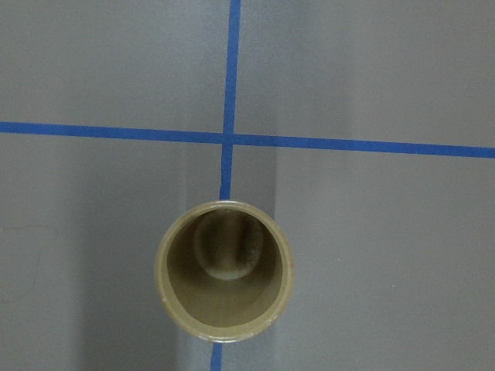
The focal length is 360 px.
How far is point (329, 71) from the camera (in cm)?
34.1
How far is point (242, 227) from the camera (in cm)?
32.8
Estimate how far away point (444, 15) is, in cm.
34.5
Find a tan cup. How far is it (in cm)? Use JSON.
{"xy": [224, 264], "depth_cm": 32.8}
